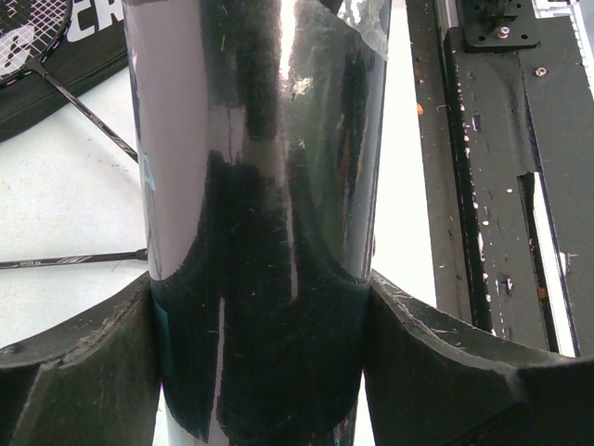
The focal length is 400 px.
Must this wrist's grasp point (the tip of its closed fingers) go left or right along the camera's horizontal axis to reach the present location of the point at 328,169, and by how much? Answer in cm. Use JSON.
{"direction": "right", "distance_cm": 1.9}

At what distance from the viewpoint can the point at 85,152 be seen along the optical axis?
388 millimetres

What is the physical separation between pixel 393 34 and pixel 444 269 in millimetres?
253

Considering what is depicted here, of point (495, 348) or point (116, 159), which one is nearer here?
point (495, 348)

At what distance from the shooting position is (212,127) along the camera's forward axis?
3.09 inches

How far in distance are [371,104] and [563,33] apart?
0.44 m

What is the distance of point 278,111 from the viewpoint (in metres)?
0.08

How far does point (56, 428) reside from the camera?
6.1 cm

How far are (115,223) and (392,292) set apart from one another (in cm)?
31.6

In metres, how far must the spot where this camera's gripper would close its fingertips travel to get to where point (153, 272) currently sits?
0.05

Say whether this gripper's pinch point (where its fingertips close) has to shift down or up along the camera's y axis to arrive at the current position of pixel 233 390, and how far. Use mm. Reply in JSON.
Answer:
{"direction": "down", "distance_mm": 24}

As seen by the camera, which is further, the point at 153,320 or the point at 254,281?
the point at 153,320

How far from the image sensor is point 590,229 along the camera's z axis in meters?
0.35

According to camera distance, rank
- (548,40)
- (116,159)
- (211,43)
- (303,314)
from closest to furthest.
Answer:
(211,43) → (303,314) → (116,159) → (548,40)

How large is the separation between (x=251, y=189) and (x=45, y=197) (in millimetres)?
376

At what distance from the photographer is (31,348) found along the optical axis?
71 millimetres

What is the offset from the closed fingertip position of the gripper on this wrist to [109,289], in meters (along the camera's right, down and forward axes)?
(-0.154, 0.041, 0.193)

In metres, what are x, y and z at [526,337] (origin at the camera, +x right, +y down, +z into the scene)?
(0.178, 0.089, 0.321)

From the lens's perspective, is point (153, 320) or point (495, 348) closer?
point (495, 348)

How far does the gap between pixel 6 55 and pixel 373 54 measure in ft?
1.65

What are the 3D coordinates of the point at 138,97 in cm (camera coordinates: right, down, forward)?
(-3.6, -2.8, 8.8)

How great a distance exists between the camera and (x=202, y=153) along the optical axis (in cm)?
8.1

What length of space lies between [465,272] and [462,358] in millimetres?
304

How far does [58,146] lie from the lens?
0.39m

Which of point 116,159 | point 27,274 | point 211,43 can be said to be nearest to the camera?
point 211,43

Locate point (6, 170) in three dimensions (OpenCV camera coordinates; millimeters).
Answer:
(-297, -54, 384)

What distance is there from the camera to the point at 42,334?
8.2 centimetres
